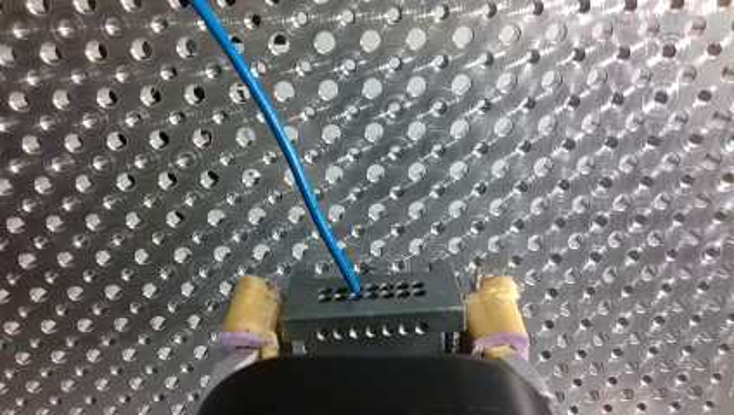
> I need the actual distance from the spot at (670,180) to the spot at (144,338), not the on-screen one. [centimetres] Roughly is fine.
30 centimetres
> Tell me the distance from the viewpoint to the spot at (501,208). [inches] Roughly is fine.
11 inches
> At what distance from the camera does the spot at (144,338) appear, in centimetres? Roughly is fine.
30 centimetres
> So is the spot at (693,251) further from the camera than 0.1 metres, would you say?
yes
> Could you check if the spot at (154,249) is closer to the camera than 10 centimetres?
no
